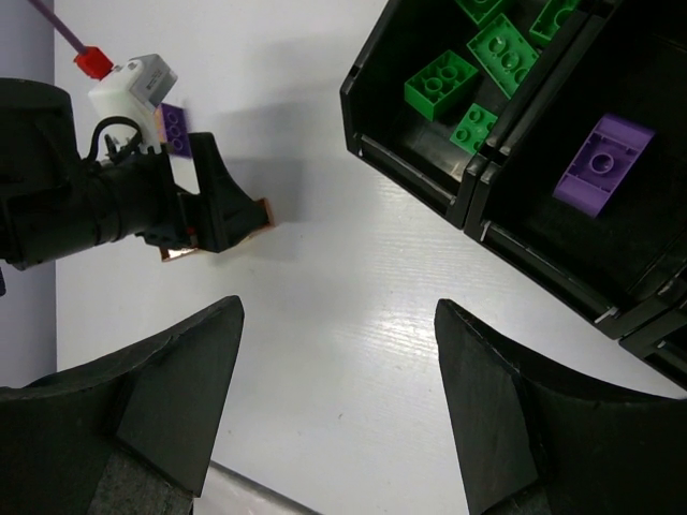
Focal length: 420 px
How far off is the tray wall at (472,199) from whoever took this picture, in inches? 11 inches
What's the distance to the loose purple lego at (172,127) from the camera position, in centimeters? 48 centimeters
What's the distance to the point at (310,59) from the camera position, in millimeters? 400 millimeters
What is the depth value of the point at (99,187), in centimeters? 30 centimeters
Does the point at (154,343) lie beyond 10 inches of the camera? no
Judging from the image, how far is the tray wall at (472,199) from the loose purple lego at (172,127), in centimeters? 37 centimeters
